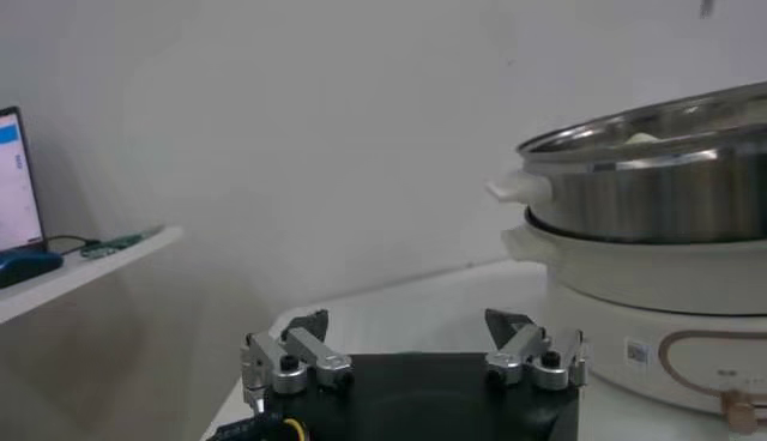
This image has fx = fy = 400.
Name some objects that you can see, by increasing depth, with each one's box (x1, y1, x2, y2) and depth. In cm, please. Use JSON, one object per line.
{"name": "stainless steel steamer pot", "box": [488, 83, 767, 244], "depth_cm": 25.2}
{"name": "white electric cooker", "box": [488, 83, 767, 434], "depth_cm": 27.8}
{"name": "laptop", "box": [0, 107, 47, 252], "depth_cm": 65.0}

